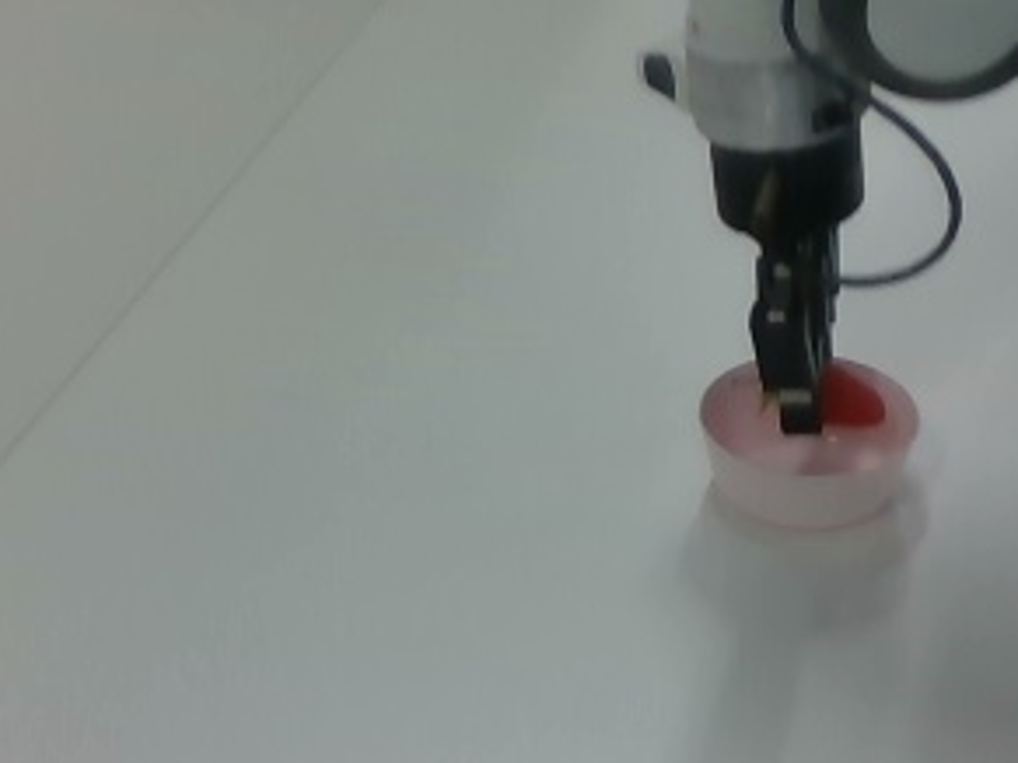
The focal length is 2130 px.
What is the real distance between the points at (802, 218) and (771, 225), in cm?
1.6
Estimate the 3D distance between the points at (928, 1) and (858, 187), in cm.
19.7
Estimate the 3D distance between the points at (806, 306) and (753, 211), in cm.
6.3
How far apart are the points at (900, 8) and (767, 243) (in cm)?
20.1
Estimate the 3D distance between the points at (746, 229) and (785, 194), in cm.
3.0
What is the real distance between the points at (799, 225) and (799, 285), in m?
0.032
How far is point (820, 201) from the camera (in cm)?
105.2
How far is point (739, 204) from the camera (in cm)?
106.6
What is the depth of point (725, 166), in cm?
106.2
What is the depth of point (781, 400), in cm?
112.4
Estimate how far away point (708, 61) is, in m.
1.023
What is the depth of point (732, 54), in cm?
101.1
